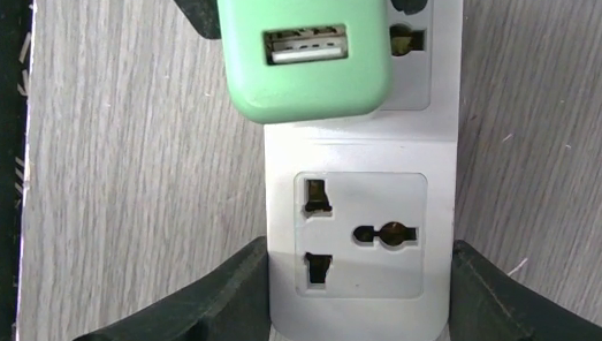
Query: Along the viewing direction, how far away is the spot at (495, 73) in centimeters?
Result: Around 15.8 centimetres.
Query: Does the spot at (234, 21) or the spot at (104, 88) sit farther from the camera?
Result: The spot at (104, 88).
Query: Estimate how far from the lens the spot at (452, 157) is. I need it in centimeters.
Result: Around 12.2 centimetres.
